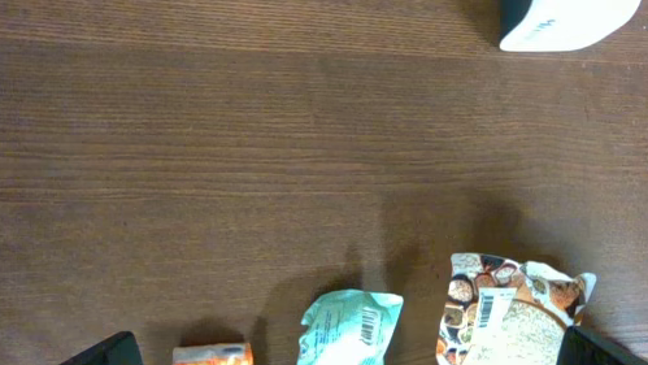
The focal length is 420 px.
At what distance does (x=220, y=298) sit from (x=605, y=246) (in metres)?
0.333

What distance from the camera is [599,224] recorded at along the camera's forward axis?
14.04 inches

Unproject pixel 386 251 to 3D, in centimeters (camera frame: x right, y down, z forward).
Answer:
(4.9, 5.4, 32.5)

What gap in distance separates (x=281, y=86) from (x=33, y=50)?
0.524 feet

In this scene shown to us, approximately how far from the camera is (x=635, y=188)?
0.363m

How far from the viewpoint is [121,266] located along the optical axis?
0.295 metres

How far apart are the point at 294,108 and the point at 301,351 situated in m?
0.173

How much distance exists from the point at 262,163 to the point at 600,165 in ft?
0.961

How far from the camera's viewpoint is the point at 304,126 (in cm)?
31.6

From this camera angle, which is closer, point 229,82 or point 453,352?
point 453,352

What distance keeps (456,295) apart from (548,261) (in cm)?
12.4

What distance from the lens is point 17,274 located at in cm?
28.5

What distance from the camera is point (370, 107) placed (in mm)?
324

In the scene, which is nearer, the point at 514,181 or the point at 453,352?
the point at 453,352

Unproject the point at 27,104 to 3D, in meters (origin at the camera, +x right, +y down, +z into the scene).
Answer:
(-0.191, -0.050, 0.288)

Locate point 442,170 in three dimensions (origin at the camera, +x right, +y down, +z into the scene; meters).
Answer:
(0.095, -0.009, 0.333)

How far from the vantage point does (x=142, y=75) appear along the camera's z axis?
29.9 cm

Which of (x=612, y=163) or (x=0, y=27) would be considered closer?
(x=0, y=27)

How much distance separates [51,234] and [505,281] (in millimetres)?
317

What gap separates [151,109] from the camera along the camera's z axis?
0.300 meters

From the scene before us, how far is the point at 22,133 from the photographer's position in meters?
0.287

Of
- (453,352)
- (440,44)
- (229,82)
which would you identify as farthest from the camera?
(440,44)

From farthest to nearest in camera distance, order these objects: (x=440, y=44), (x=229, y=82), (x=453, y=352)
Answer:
(x=440, y=44)
(x=229, y=82)
(x=453, y=352)
